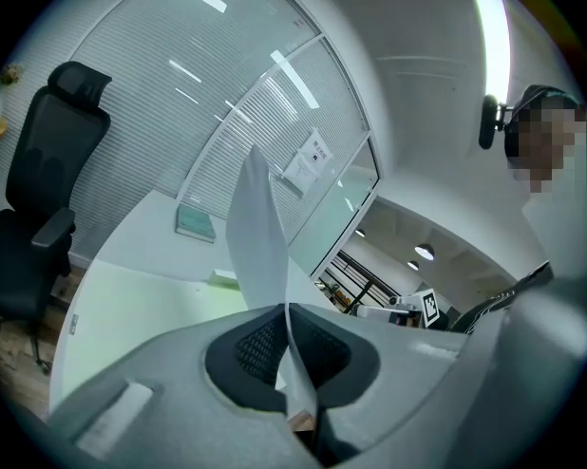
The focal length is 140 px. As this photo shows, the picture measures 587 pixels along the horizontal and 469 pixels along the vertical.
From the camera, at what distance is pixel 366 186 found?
201.1 centimetres

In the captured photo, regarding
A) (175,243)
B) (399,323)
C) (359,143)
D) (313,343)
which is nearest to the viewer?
(313,343)

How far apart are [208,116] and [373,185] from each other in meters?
2.296

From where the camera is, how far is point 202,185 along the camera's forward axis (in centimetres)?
75.5

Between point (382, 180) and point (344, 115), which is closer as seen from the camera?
point (344, 115)

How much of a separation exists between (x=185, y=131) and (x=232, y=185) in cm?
42.7

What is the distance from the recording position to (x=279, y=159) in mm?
959

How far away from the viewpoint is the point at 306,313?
0.088 metres

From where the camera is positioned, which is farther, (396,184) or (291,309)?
(396,184)

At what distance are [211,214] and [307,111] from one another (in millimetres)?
1014

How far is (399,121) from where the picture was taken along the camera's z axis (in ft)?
5.089

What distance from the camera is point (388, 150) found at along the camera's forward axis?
67.43 inches

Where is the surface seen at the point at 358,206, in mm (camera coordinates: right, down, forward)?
(1013, -436, 2108)

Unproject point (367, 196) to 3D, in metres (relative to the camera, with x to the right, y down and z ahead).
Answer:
(1.171, -0.596, 2.106)

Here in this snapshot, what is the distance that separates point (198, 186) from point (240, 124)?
1.472ft

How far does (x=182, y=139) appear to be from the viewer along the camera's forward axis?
0.572 metres

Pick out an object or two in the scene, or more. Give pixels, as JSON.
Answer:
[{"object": "paper", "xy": [258, 230]}]

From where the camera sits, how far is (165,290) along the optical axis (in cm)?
25.5
